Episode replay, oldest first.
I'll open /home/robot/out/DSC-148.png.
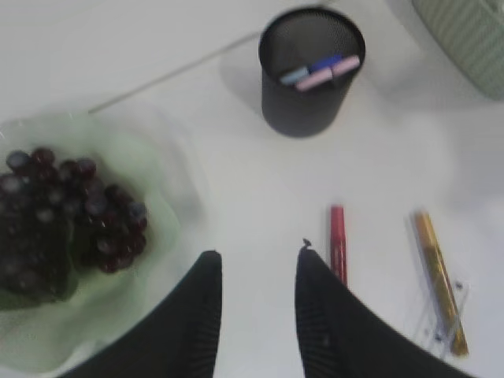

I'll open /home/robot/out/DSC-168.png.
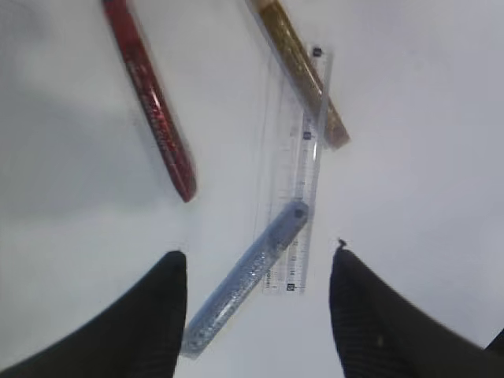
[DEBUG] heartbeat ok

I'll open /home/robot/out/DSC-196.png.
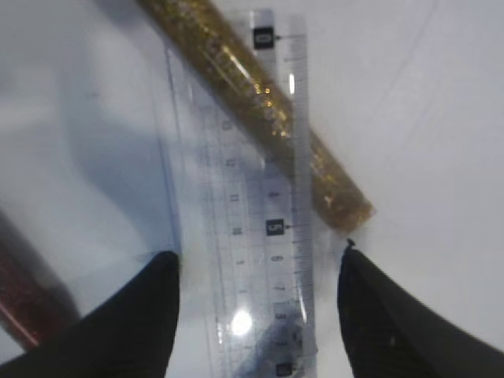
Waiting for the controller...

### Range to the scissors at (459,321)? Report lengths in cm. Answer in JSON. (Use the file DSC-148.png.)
{"result_cm": 32.9}

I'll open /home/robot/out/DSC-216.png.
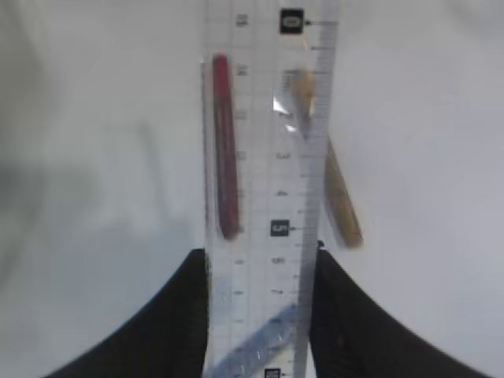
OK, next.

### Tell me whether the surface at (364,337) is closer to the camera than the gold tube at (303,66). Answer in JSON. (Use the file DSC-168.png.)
{"result": true}

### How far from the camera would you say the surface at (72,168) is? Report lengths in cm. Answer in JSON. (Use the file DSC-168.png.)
{"result_cm": 24.4}

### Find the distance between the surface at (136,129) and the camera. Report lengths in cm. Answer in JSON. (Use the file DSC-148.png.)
{"result_cm": 39.8}

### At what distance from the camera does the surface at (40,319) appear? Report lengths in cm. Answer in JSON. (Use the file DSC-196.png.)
{"result_cm": 11.9}

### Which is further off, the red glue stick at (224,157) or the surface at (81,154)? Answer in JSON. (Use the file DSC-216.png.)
{"result": "surface at (81,154)"}

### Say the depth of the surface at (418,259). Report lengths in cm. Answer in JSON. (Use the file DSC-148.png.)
{"result_cm": 35.5}

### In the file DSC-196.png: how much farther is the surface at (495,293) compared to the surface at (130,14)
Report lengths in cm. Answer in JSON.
{"result_cm": 3.4}

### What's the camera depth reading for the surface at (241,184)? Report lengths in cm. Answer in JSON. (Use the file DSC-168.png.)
{"result_cm": 25.6}

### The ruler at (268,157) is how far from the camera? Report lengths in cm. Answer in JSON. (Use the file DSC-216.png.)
{"result_cm": 10.2}

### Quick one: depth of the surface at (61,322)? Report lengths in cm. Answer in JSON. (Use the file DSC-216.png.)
{"result_cm": 23.9}

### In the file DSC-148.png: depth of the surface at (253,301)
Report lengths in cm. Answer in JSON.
{"result_cm": 35.0}

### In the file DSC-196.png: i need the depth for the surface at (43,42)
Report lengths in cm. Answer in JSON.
{"result_cm": 10.0}

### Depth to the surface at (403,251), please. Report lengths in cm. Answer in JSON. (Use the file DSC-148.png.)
{"result_cm": 35.7}

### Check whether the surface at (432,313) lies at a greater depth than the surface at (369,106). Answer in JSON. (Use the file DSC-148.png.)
{"result": false}

